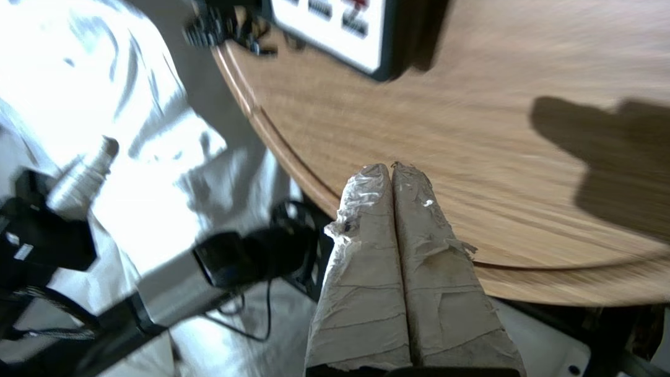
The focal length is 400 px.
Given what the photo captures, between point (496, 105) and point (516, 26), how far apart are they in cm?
3.5

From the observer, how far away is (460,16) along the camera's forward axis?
17.3cm

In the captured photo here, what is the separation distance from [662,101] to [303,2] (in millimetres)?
152

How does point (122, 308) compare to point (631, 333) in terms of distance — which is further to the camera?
point (122, 308)

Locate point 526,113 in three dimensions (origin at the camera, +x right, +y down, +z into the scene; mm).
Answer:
(84, -33, 172)

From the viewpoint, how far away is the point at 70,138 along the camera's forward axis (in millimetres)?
639

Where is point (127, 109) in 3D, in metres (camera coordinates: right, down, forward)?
(-0.293, -0.112, 0.579)

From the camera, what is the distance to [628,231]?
0.161 meters

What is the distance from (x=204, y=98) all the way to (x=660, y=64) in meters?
0.591

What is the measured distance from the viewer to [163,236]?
74.7 centimetres

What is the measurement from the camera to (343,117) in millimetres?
261

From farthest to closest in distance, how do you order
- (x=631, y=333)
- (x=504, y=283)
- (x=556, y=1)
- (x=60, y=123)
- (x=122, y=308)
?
(x=60, y=123)
(x=122, y=308)
(x=631, y=333)
(x=504, y=283)
(x=556, y=1)

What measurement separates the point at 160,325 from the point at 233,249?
0.420 feet

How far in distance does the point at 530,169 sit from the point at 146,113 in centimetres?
55.1

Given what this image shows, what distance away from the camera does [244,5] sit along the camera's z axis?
216 millimetres

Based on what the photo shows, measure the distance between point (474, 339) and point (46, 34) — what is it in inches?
24.76

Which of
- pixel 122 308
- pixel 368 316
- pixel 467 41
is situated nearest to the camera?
pixel 368 316

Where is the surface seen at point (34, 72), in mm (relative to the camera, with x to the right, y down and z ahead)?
(-414, -159, 569)

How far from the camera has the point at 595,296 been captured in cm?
18.2

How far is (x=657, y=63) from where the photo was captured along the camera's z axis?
13.1 cm

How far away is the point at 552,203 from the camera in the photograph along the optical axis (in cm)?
18.2

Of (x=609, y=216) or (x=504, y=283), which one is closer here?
(x=609, y=216)

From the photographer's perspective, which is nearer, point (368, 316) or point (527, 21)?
point (368, 316)
